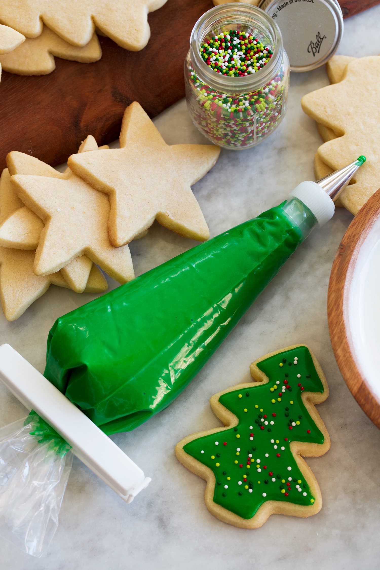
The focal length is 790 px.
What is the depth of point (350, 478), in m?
0.40
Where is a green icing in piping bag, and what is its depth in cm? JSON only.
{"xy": [176, 315], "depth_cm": 39.3}
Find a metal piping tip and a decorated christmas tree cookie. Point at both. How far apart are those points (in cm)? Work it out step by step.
Metal piping tip: pixel (340, 178), depth ≈ 40.8 cm
Decorated christmas tree cookie: pixel (264, 442), depth ≈ 39.5 cm
Difference in the image plane ≈ 14.0 cm
Depth difference = 40.8 − 39.5 = 1.3 cm
Straight-line distance = √(difference in the image plane² + depth difference²) = √(14.0² + 1.3²) = 14.1 cm
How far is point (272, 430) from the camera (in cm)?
39.6
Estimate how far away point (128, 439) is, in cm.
40.4
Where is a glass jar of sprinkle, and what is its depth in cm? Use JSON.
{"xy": [237, 76], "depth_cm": 39.6}
